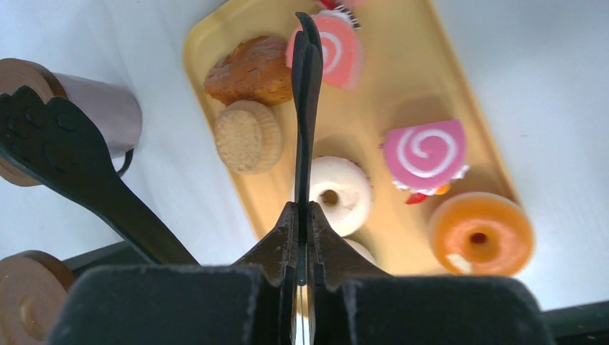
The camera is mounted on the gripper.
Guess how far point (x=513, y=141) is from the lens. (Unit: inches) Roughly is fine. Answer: That's 9 inches.
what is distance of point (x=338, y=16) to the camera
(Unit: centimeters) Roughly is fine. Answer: Around 24 centimeters.
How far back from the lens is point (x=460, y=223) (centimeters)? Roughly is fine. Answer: Depth: 23 centimeters.
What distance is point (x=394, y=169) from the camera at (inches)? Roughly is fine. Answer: Roughly 9 inches.
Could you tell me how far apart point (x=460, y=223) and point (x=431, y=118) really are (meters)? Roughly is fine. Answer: That's roughly 0.09 meters.
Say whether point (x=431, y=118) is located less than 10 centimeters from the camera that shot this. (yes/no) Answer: no
